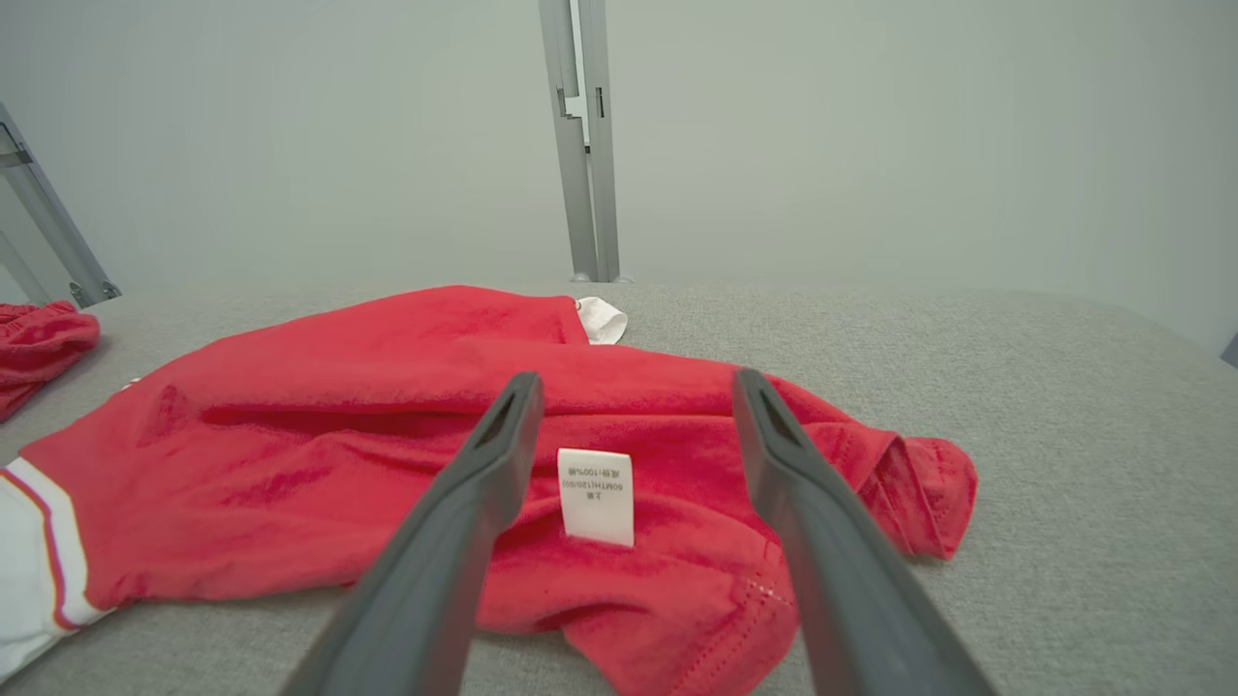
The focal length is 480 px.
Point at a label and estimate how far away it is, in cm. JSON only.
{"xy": [595, 472], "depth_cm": 15.9}
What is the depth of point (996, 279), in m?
0.655
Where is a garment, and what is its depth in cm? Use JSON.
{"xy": [234, 484], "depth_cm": 21.9}
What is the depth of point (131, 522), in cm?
20.4
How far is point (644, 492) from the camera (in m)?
0.171
